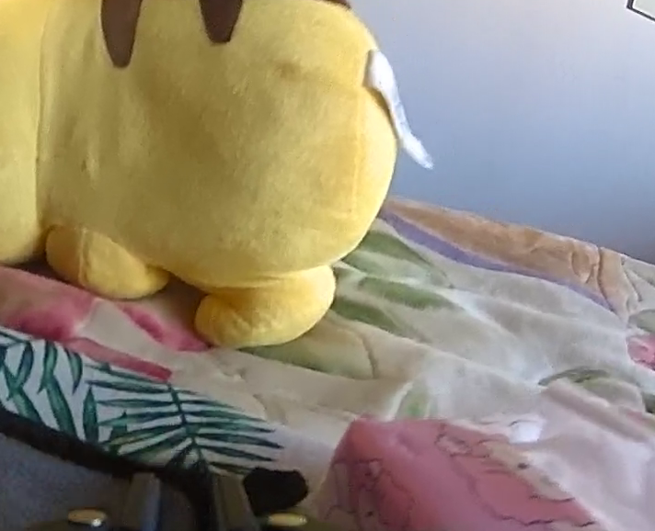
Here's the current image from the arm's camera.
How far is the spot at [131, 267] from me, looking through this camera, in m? 0.362m
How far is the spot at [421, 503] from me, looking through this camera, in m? 0.165m
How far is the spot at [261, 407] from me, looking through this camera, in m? 0.304m
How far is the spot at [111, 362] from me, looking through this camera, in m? 0.294m
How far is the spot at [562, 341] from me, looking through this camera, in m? 0.494m
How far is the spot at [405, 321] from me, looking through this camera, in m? 0.438m
